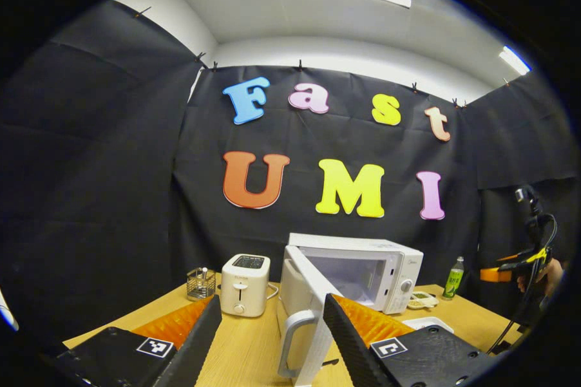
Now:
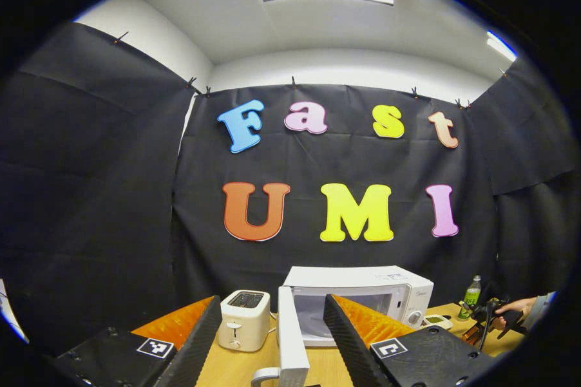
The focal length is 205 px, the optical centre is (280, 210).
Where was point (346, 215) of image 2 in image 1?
[341, 189]
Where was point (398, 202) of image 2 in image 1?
[390, 183]
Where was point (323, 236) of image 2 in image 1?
[318, 207]
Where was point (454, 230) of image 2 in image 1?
[440, 214]
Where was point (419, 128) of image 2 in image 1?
[414, 119]
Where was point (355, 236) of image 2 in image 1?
[348, 210]
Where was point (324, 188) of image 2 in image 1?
[322, 163]
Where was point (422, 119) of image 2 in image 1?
[419, 111]
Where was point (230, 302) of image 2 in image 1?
[233, 264]
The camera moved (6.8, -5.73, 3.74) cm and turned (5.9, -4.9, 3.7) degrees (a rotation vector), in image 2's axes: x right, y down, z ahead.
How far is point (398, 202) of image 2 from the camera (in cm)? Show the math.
In image 1: (390, 183)
Lens distortion: too large to triangulate
Depth by eye ≈ 84.8 cm
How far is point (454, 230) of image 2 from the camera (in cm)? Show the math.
In image 1: (440, 214)
Lens distortion: too large to triangulate
Depth by eye ≈ 73.2 cm
